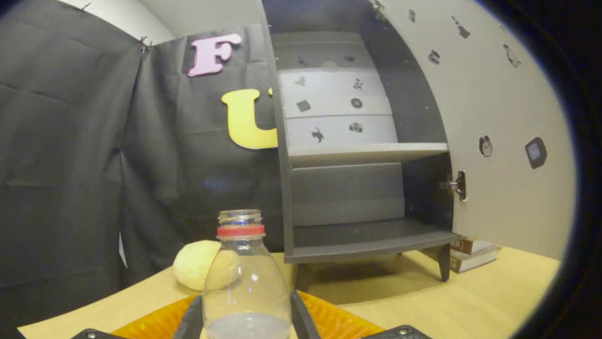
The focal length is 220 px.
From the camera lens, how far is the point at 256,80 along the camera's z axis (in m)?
0.926

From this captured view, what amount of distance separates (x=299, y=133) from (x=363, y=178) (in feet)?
0.848

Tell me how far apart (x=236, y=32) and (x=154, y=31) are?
1.556 m

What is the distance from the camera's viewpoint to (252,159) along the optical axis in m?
0.844

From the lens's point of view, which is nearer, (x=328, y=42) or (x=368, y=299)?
(x=368, y=299)

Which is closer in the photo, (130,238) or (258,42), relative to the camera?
(130,238)

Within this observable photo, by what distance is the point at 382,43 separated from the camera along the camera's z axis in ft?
1.993

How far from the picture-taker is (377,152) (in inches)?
16.52

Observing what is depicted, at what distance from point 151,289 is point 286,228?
16.55 inches

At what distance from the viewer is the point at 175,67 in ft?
3.031

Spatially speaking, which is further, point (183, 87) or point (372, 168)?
point (183, 87)

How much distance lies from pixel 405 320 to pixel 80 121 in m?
1.279

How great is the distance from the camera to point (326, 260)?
14.97 inches

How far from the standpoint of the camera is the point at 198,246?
0.482m

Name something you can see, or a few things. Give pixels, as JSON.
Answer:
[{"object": "cabinet", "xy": [359, 143]}, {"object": "counter", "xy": [428, 308]}, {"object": "bottle", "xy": [247, 322]}]

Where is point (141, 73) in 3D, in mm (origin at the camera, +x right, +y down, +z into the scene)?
(-852, -665, 894)

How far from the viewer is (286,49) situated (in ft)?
2.484

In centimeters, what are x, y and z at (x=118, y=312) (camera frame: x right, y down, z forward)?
(-35.9, 34.4, 24.0)
